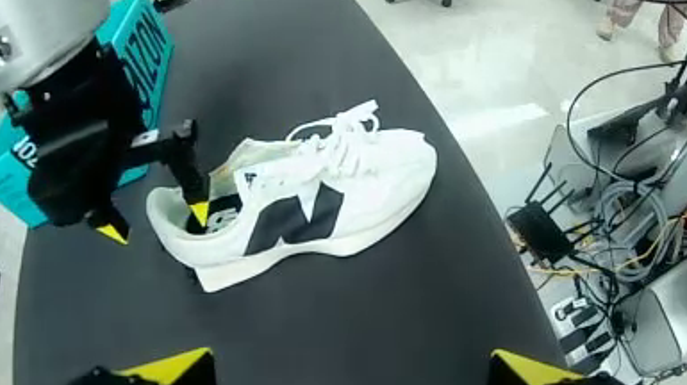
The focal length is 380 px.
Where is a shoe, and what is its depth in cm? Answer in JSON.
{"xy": [306, 193], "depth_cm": 33.0}
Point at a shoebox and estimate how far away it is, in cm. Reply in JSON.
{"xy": [134, 29], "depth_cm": 51.4}
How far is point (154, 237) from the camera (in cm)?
43.6
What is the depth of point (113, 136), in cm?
19.9
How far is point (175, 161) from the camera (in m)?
0.262
